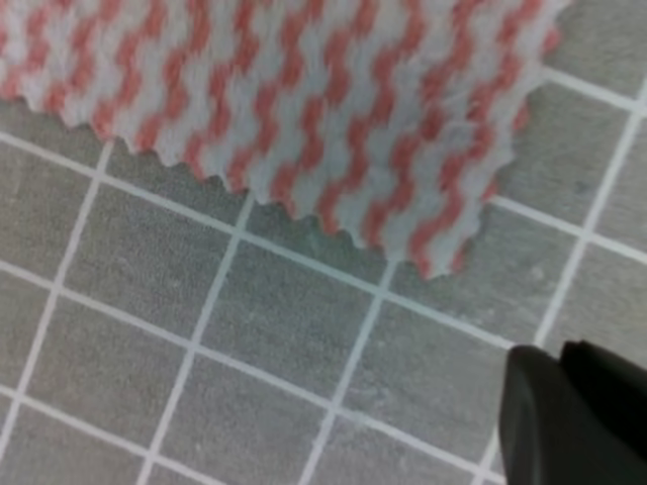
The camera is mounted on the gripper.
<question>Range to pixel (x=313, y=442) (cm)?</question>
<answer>Depth: 19.4 cm.</answer>
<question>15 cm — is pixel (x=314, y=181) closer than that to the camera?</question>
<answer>no</answer>
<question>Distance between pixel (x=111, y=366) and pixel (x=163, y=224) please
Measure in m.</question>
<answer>Best guess: 0.049 m.</answer>
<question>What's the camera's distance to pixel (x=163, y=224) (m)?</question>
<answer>About 0.193 m.</answer>
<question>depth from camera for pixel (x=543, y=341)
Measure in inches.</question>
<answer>Maybe 7.2 in.</answer>
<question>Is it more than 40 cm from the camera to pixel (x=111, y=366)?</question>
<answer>no</answer>
